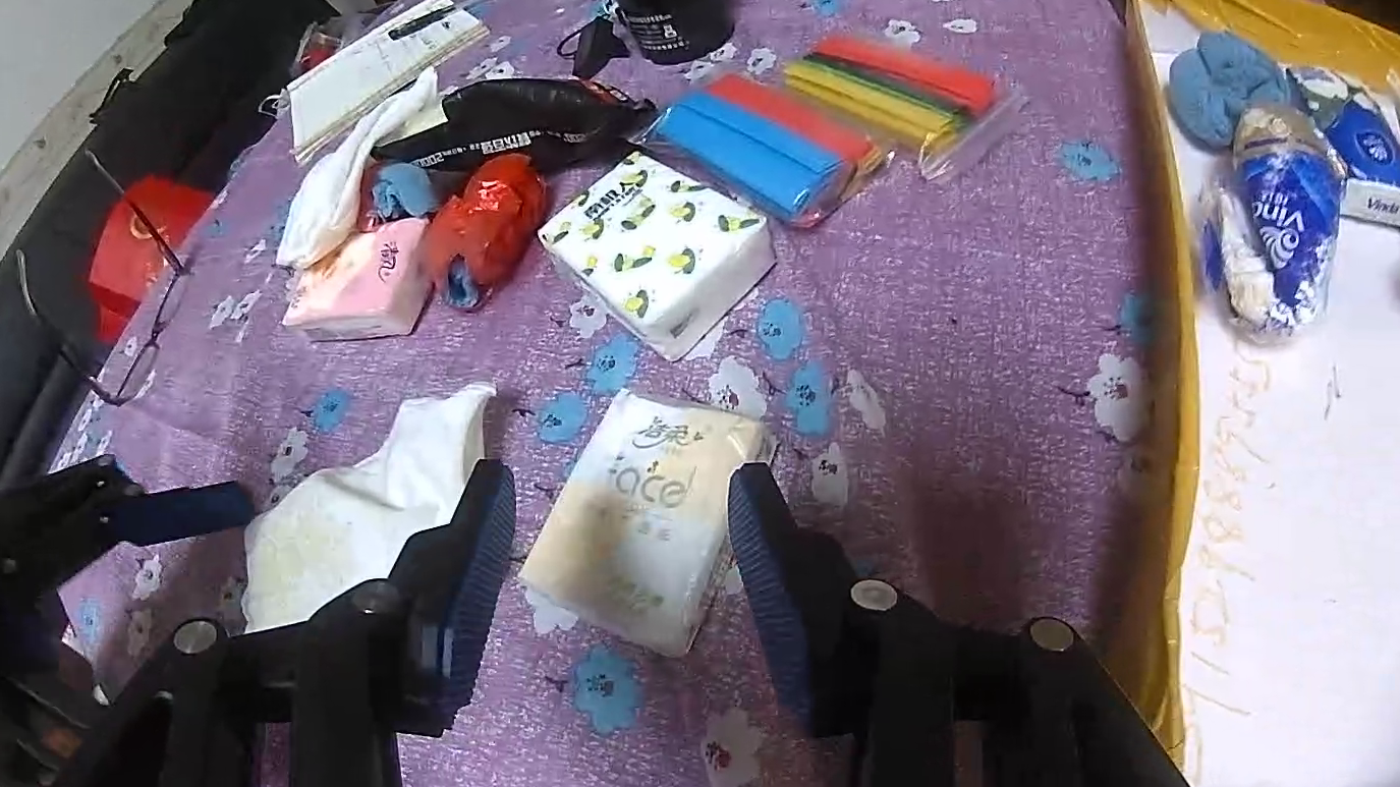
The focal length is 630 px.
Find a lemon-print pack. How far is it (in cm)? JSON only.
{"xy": [659, 253], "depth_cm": 19.9}
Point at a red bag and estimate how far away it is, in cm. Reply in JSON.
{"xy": [491, 217], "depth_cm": 23.9}
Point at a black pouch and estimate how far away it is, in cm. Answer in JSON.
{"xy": [516, 120], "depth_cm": 25.7}
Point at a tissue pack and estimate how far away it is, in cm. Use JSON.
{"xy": [649, 512], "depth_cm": 15.2}
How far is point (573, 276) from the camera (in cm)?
22.5
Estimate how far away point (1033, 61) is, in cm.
21.9
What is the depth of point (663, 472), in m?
0.16
